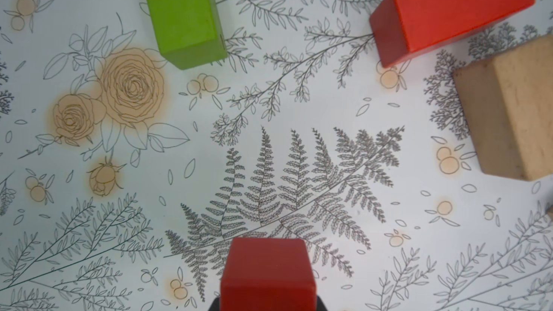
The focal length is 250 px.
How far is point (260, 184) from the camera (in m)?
0.156
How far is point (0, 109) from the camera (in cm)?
15.9
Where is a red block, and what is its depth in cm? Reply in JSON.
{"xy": [432, 11], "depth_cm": 11.7}
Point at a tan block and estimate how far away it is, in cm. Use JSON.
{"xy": [512, 88], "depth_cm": 11.8}
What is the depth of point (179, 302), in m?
0.166
